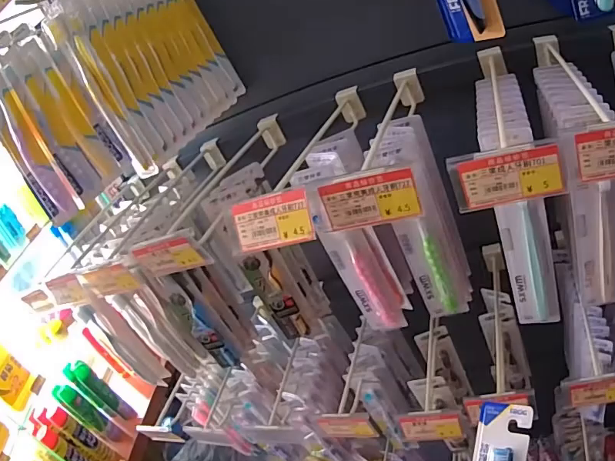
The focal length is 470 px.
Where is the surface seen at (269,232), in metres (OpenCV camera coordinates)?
(-0.029, 0.001, 0.367)

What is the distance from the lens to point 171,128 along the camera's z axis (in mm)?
499

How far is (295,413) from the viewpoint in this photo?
0.64 metres

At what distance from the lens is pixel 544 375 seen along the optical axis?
1.01 metres

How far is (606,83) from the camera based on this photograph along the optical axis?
461mm

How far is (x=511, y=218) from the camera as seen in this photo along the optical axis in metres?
0.42

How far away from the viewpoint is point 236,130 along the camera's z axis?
66.2 cm

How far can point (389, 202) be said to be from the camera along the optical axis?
0.34m

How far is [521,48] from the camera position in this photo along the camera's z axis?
1.614ft

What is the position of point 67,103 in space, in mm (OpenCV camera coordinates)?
(-295, -152, 502)

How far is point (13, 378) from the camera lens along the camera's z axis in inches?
45.39

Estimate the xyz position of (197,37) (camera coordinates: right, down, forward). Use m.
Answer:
(-0.150, -0.245, 0.563)

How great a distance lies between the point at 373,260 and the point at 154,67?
1.078 feet
